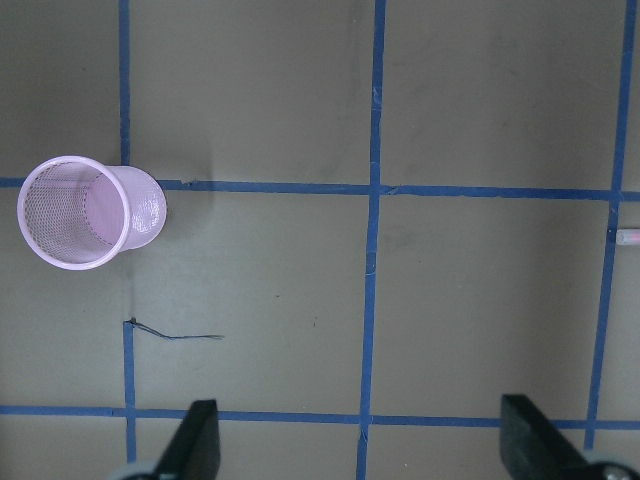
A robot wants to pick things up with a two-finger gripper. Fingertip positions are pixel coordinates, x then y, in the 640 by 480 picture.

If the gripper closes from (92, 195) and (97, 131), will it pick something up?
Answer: Yes

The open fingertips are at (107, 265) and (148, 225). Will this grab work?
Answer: No

